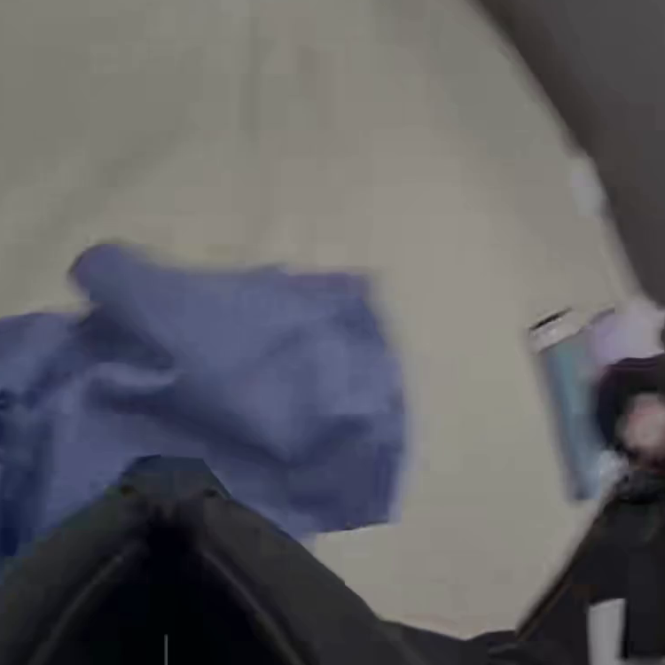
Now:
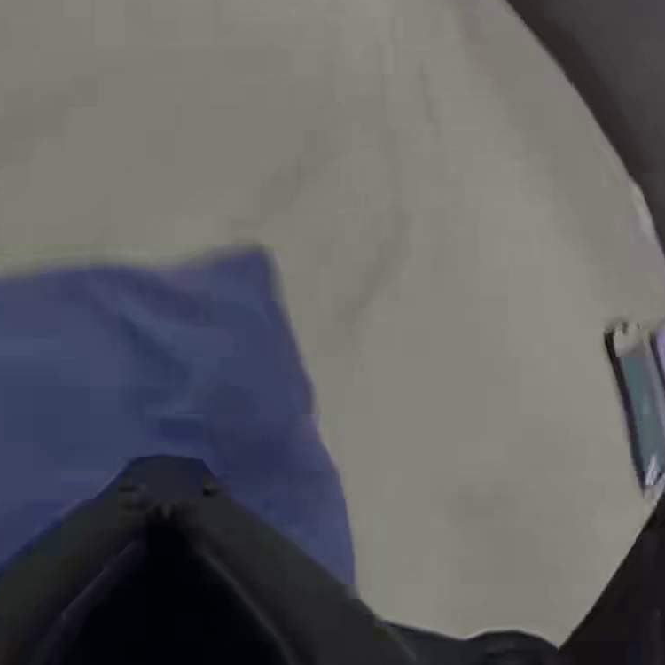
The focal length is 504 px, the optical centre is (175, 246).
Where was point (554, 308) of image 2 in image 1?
[471, 301]
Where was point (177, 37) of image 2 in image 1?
[18, 21]
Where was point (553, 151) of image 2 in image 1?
[483, 124]
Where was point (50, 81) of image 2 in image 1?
out of view
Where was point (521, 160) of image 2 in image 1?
[440, 136]
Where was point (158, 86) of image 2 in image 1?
out of view
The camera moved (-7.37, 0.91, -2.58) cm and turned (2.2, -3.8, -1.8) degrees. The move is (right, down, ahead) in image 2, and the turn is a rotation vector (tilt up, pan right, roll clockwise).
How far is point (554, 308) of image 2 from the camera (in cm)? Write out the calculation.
Same point in image 1: (471, 301)
Lens distortion: too large to triangulate
Depth by eye ≈ 33.1 cm
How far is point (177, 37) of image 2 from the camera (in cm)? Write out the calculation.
Same point in image 1: (18, 21)
Lens distortion: too large to triangulate
Depth by eye ≈ 31.4 cm
